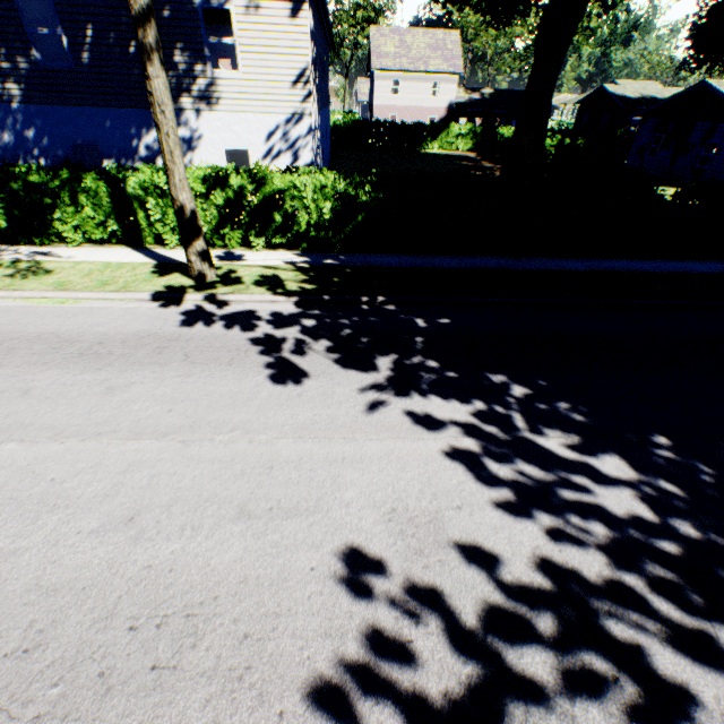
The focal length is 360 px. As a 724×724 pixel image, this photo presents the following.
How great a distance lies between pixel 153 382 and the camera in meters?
6.13

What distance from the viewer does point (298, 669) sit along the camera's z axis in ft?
10.3

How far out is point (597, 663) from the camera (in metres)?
3.24

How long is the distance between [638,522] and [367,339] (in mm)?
5093

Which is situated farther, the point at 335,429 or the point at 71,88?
the point at 71,88

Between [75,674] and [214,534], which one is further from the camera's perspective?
[214,534]

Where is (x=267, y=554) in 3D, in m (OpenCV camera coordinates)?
(-1.02, 2.09, 3.91)

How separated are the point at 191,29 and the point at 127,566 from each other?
13945mm

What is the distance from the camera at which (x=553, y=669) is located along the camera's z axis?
3.19m

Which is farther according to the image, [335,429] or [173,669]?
[335,429]

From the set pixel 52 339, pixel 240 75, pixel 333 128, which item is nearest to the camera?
pixel 52 339

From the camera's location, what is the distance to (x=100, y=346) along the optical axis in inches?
273

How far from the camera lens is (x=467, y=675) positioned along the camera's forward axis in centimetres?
314

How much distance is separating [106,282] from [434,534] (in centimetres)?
954

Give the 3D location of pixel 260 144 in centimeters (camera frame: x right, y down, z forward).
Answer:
(-346, -744, 1238)

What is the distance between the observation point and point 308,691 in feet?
9.95

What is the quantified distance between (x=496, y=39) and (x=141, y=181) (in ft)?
322

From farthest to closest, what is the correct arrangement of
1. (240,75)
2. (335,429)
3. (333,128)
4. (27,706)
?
(333,128) > (240,75) > (335,429) > (27,706)

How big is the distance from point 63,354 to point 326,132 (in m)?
21.4

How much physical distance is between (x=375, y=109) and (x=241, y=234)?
1762 inches

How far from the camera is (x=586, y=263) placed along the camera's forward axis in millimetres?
11430

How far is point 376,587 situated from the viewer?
3.69 m

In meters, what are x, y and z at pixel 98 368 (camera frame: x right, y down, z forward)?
(-4.65, 0.11, 6.40)
